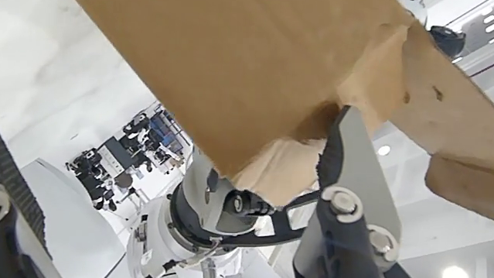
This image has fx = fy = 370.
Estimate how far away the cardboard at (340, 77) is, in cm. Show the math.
True size ~ 8.0 cm
Opposite edges: (230, 177), (410, 16)
Apparent size = sqrt((410 - 230)**2 + (177 - 16)**2) = 241 px
Depth = focal length * true size / apparent size = 370 * 8.0 / 241 = 12.3 cm
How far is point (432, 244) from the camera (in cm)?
554.1
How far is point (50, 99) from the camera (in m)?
0.213
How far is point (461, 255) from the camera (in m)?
5.158
